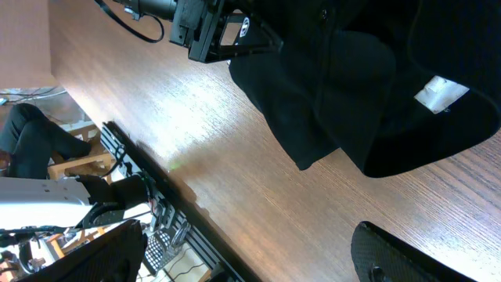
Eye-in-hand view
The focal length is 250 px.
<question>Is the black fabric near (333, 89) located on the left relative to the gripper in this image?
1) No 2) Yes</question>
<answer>1</answer>
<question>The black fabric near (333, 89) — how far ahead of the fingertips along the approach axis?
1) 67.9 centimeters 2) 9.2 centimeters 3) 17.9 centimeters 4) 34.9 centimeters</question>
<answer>3</answer>
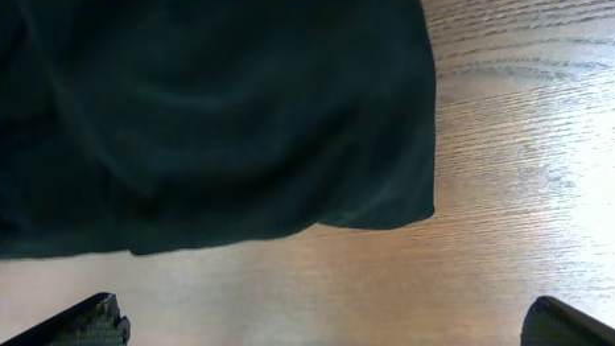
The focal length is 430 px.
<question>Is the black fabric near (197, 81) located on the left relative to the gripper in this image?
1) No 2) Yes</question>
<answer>2</answer>
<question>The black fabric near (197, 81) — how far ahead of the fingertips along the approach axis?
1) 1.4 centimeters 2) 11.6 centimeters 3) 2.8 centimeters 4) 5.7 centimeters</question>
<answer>2</answer>
